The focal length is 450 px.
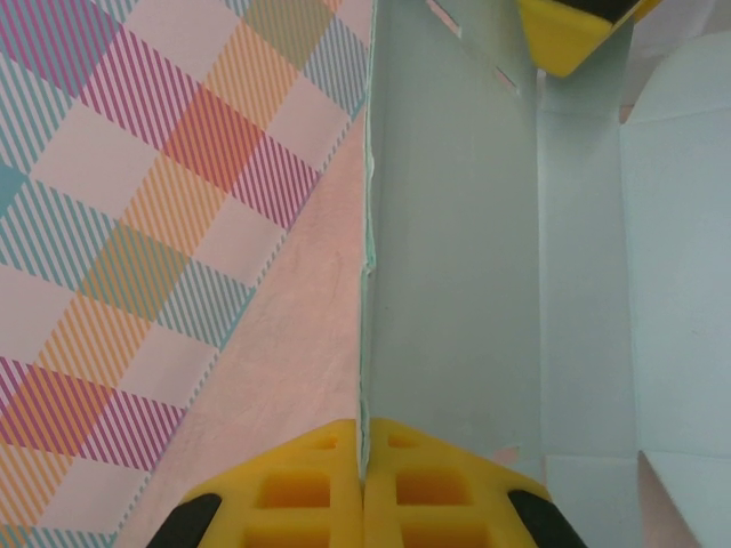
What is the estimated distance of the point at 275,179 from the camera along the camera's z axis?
1.853 feet

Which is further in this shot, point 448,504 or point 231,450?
point 231,450

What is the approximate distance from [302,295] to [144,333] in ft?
0.664

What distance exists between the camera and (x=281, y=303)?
0.493m

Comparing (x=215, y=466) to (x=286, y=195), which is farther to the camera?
(x=286, y=195)

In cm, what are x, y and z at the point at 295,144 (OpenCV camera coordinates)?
(-8.1, -16.6, 56.8)

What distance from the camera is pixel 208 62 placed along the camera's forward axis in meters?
0.493

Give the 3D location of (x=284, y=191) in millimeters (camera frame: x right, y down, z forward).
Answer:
(-95, -108, 574)

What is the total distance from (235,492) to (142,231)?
49.2cm

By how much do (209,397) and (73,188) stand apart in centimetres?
26.5

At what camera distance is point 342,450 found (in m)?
0.077

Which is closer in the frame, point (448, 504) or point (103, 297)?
point (448, 504)

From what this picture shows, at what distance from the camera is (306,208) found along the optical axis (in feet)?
1.799

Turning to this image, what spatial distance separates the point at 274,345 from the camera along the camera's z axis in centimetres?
46.4

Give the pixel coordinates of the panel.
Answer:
(457, 251)

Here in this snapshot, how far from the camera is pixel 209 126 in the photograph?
0.509 metres

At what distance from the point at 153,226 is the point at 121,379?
182mm

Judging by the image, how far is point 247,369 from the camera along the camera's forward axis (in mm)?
482
